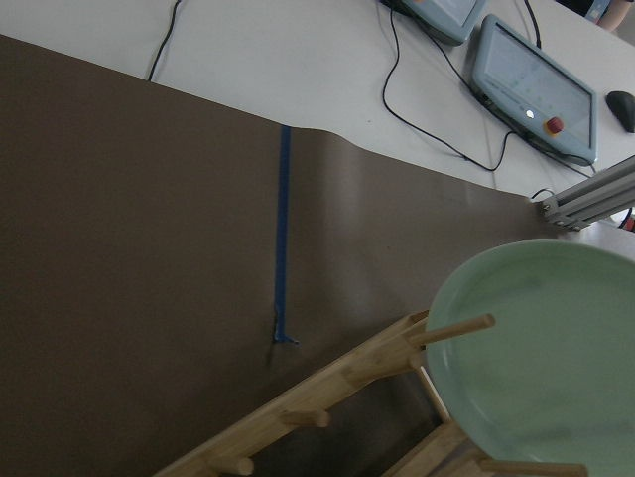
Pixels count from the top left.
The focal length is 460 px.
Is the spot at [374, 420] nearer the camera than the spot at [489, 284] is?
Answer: nope
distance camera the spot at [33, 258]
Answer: 339 mm
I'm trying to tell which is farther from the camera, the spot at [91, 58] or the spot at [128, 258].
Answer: the spot at [91, 58]
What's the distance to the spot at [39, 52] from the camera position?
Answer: 394 mm
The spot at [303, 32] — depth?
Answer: 697 mm
